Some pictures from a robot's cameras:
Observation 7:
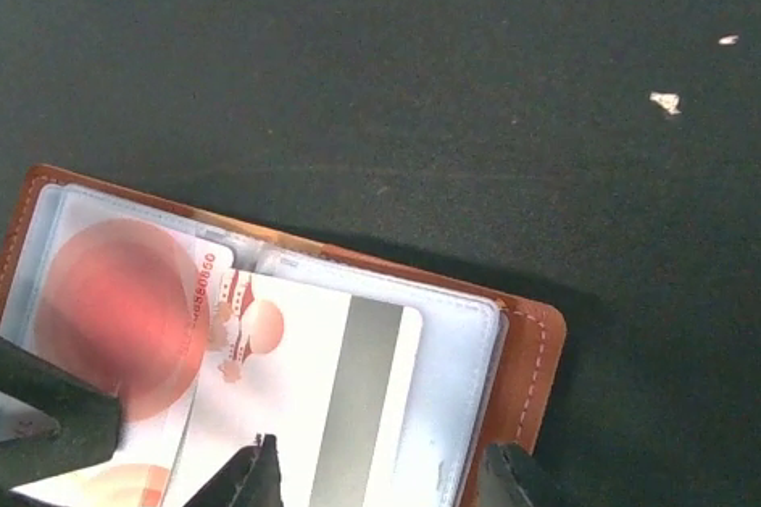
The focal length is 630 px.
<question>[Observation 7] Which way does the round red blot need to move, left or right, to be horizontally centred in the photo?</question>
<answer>right</answer>
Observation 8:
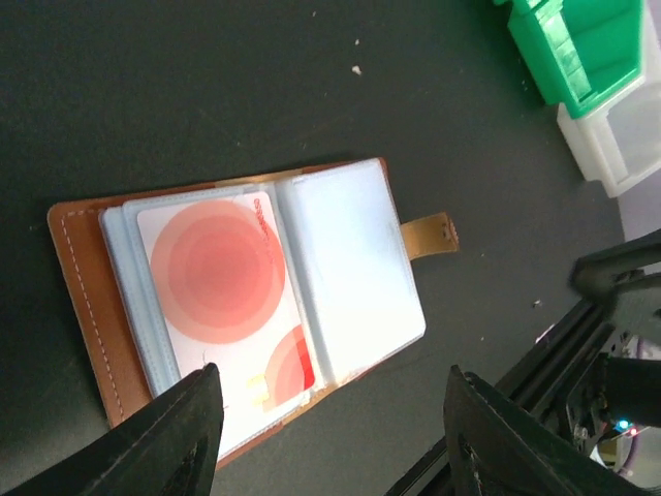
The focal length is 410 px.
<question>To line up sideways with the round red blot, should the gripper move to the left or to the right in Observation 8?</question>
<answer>left</answer>
